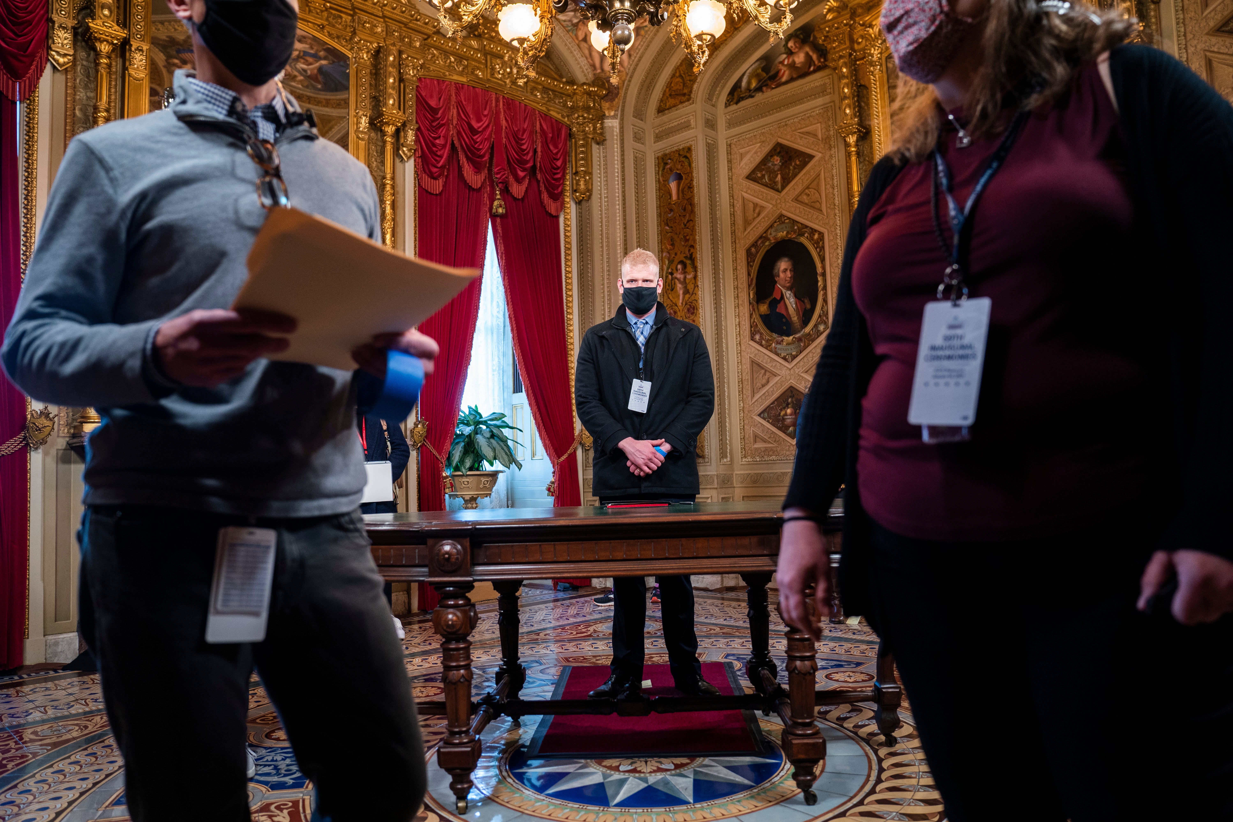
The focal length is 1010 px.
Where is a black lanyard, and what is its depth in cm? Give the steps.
Position in the image: (963, 217)
Endpoints: (938, 298), (1022, 111)
Size in pixels = √((1022 - 938)² + (298 - 111)²) = 205 px
Actual size ≈ 26.5 cm
Distance = focal length · actual size / size in pixels = 1010 · 26.5 / 205 = 130.6 cm
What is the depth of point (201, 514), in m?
1.324
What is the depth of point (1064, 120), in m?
1.268
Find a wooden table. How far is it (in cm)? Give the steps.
Position in the image: (605, 557)
Endpoints: (380, 568), (887, 657)
Size in pixels = √((887 - 380)² + (657 - 568)²) = 515 px
Actual size ≈ 127.7 cm
Distance = focal length · actual size / size in pixels = 1010 · 127.7 / 515 = 250.4 cm
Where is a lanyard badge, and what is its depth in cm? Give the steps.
Position in the image: (954, 317)
Endpoints: (940, 440), (1021, 112)
Size in pixels = √((1021 - 940)² + (440 - 112)²) = 338 px
Actual size ≈ 42.8 cm
Distance = focal length · actual size / size in pixels = 1010 · 42.8 / 338 = 127.9 cm
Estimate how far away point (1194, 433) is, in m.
1.173
